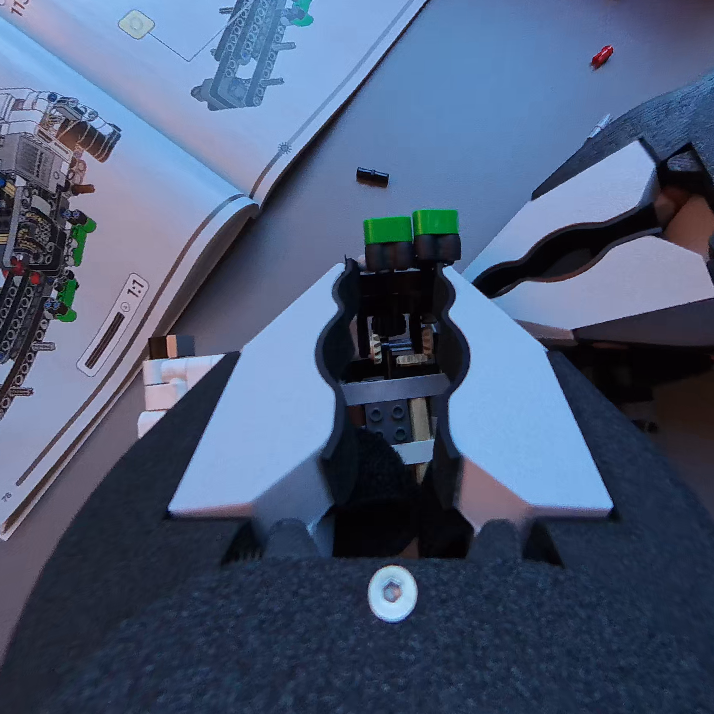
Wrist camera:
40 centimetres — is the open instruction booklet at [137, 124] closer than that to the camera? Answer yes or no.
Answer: Yes
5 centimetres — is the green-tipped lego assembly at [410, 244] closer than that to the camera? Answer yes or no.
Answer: No
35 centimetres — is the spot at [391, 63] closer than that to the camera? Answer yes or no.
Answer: Yes
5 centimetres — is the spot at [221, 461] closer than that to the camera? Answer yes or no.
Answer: No
